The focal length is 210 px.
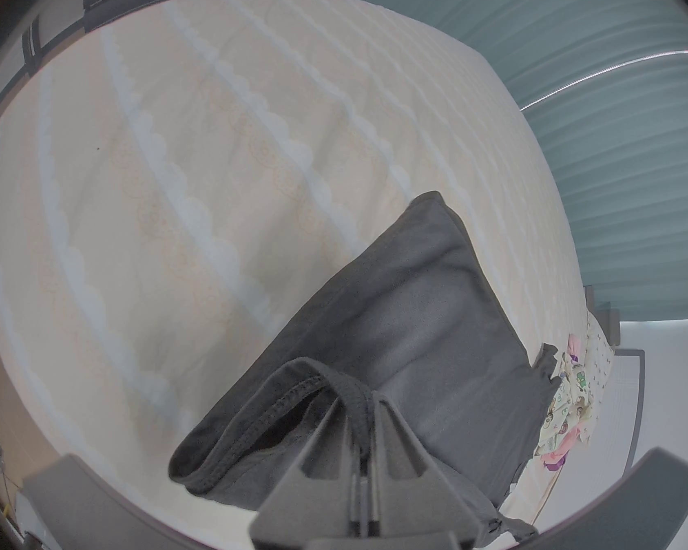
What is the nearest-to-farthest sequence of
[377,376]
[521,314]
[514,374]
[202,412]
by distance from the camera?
1. [202,412]
2. [377,376]
3. [514,374]
4. [521,314]

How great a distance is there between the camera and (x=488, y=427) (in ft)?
0.629

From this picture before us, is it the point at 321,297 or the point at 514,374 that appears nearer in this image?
the point at 321,297

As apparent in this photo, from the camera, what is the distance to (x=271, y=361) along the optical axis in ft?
0.368

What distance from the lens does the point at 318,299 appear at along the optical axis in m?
0.131

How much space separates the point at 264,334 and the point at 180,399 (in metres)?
0.061

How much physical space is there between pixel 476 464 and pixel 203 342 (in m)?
0.320

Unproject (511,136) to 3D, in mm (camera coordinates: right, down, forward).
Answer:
(425, -373, 395)

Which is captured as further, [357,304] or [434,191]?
[434,191]

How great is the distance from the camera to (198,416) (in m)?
0.091

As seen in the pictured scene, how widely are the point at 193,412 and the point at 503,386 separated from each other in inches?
12.79

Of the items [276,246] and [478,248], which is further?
[478,248]

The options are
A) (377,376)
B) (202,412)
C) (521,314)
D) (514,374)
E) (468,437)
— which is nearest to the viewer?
(202,412)

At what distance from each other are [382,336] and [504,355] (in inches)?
7.80

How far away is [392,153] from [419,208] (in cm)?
6.1

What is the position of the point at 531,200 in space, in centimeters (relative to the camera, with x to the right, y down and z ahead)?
(42.7, -18.1, 36.6)

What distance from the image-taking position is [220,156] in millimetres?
115

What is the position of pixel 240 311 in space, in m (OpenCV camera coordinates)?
(-0.058, 0.020, 0.112)

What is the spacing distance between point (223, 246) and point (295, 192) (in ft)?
0.185

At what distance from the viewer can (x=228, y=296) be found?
0.110 m

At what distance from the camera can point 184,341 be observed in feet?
0.314

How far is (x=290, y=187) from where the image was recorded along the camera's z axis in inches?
5.24

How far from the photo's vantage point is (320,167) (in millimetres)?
144
